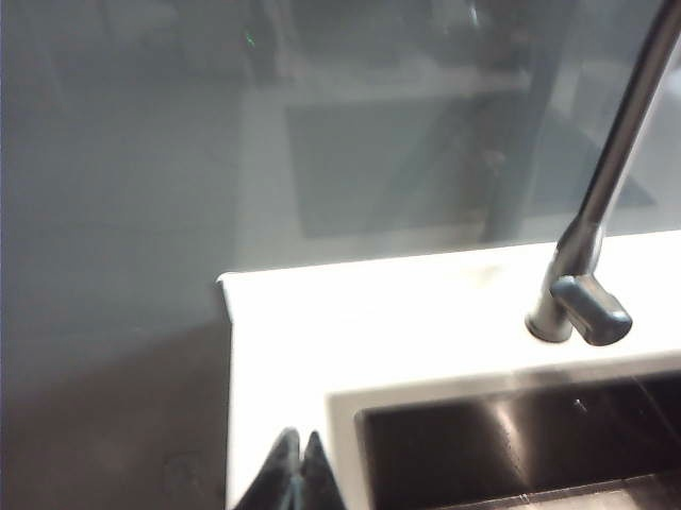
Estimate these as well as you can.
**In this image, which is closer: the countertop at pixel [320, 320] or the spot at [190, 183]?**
the spot at [190, 183]

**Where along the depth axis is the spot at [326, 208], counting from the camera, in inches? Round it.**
18 inches

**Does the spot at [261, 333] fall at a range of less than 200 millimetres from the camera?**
nope

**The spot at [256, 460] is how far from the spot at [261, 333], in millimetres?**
141 millimetres

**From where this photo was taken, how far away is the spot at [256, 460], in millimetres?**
401 millimetres

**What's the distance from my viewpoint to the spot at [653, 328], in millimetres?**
518 millimetres

